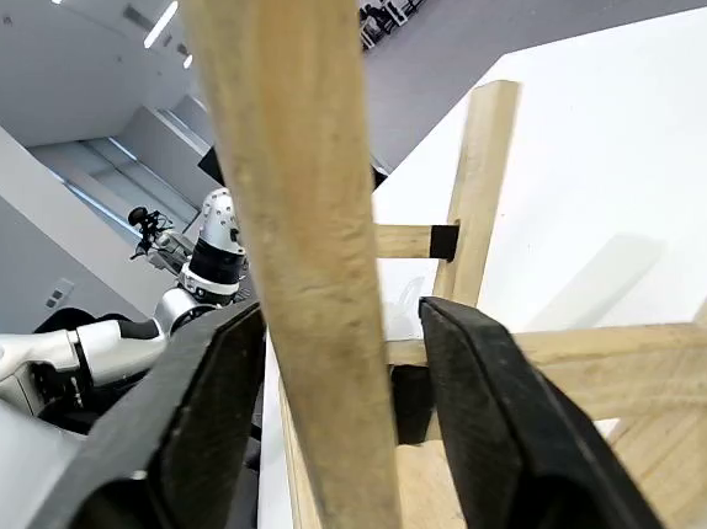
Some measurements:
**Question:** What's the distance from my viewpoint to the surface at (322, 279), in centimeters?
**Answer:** That's 7.4 cm.

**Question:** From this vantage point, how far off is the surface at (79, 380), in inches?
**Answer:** Approximately 14.7 in.

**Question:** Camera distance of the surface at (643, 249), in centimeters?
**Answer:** I'd say 26.1 cm.

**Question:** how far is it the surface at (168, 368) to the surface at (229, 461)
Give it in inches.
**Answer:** It's about 0.9 in.

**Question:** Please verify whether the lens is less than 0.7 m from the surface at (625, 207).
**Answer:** Yes

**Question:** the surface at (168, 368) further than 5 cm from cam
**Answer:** Yes

